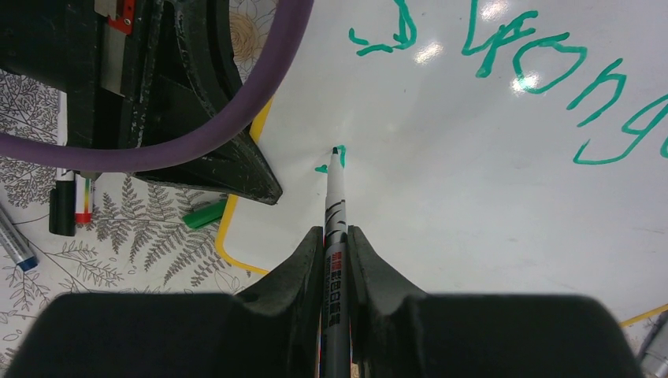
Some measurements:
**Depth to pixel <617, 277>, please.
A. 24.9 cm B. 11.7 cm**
A

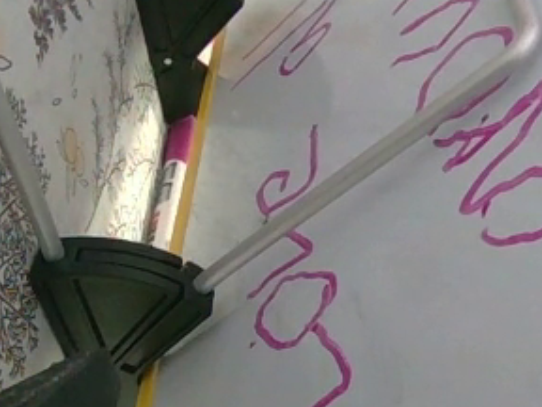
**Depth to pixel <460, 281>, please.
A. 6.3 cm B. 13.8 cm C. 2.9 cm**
B

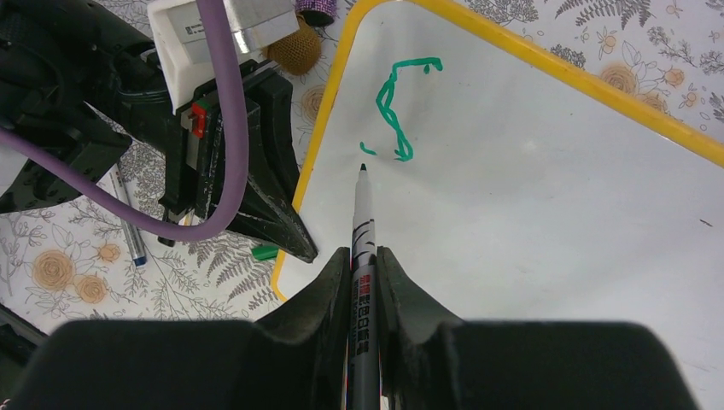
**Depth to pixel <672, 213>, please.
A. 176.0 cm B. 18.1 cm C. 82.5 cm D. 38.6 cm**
B

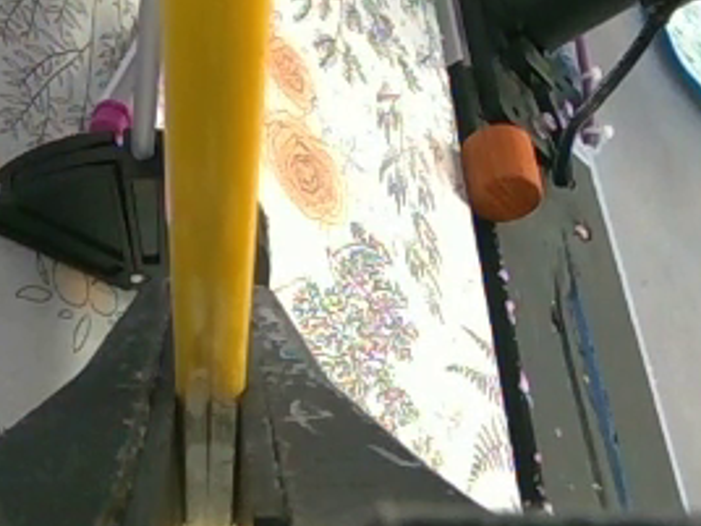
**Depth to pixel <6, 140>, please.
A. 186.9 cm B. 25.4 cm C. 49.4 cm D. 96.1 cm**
B

